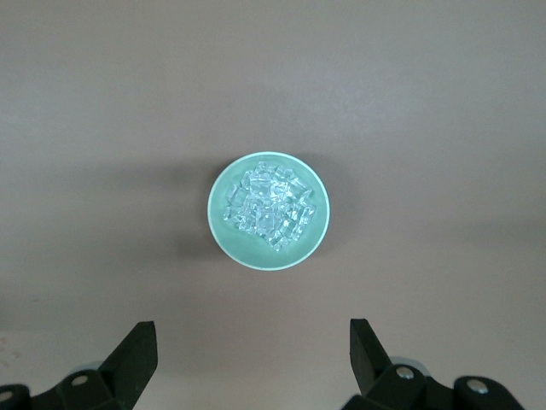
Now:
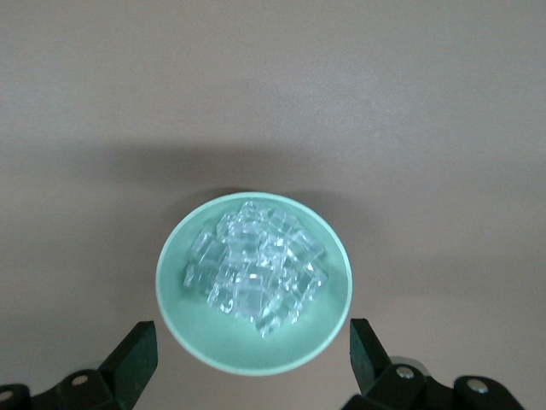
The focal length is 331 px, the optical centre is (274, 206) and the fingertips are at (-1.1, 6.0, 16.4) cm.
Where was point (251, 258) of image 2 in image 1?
[265, 197]
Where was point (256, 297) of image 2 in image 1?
[270, 223]
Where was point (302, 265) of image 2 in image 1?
[298, 200]
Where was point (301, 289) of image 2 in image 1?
[298, 216]
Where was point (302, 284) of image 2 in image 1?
[299, 213]
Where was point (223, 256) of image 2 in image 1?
[247, 198]
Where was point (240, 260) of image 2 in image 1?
[258, 198]
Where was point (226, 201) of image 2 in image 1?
[247, 159]
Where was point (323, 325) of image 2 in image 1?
[313, 238]
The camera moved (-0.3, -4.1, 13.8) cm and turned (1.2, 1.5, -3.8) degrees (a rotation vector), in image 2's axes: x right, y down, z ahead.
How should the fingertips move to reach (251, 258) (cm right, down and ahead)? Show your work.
In image 1: (265, 197)
Lens distortion: small
Without the rotation = (265, 197) rotated by (-1.2, -1.5, 3.8) degrees = (257, 203)
Shift in y = 203 - 258 = -55 px
Pixels from centre = 203 - 206 = -3 px
Depth = (focal length × move down - pixels from centre × move ahead) / shift = (331 × (-4.1) - (-3) × 13.8) / (-55) = (-1357.1 - (-41.4)) / (-55) = -1315.7 / (-55) = 23.9 cm
Right of the camera = (x - centre x) × depth / focal length = (251 - 274) × 23.9 / 331 = -1.7 cm
Down from the camera = (y - centre y) × depth / focal length = (258 - 206) × 23.9 / 331 = 3.8 cm
From the fingertips = (right, down, depth) - fingertips = (-1.7, 3.8, 23.9) - (-1.1, 6.0, 16.4) = (-0.6, -2.2, 7.5) cm
Is that point where the fingertips would close? no
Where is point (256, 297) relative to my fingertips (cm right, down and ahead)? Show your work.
In image 1: (270, 223)
Lens distortion: small
Without the rotation = (270, 223) rotated by (-1.2, -1.5, 3.8) degrees = (260, 229)
Shift in y = 229 - 297 = -68 px
Pixels from centre = 229 - 206 = 23 px
Depth = (focal length × move down - pixels from centre × move ahead) / shift = (331 × (-4.1) - 23 × 13.8) / (-68) = (-1357.1 - 317.4) / (-68) = -1674.5 / (-68) = 24.6 cm
Right of the camera = (x - centre x) × depth / focal length = (256 - 274) × 24.6 / 331 = -1.3 cm
Down from the camera = (y - centre y) × depth / focal length = (297 - 206) × 24.6 / 331 = 6.8 cm
From the fingertips = (right, down, depth) - fingertips = (-1.3, 6.8, 24.6) - (-1.1, 6.0, 16.4) = (-0.2, 0.8, 8.2) cm
Is that point where the fingertips would close? no
